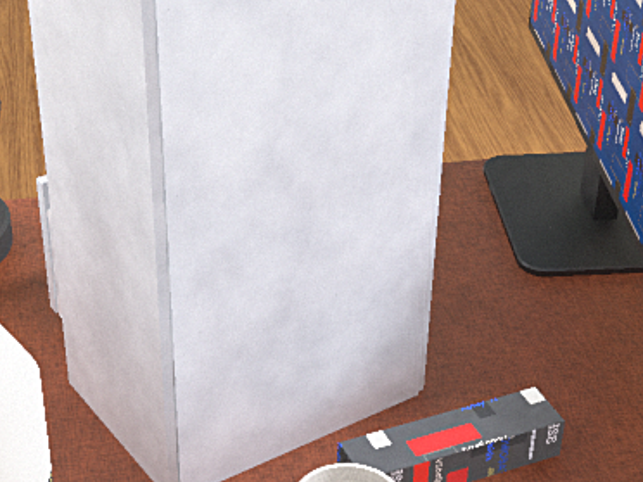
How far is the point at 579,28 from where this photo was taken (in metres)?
1.490

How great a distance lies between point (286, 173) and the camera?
3.485 ft

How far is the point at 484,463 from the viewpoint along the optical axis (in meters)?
1.183

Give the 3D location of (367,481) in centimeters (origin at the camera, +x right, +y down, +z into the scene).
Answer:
(3.3, 17.1, 104.3)

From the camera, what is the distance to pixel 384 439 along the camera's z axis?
3.844 feet

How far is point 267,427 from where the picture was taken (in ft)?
3.886

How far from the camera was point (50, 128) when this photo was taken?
1.126m

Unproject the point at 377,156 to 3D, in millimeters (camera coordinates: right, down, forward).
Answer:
(42, -63, 1108)

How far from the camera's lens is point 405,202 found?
115.1cm

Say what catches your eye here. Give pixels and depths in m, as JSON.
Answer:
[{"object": "monitor", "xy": [623, 50], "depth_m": 1.352}, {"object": "box", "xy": [460, 444], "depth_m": 1.168}]

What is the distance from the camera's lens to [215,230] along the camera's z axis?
1049 mm
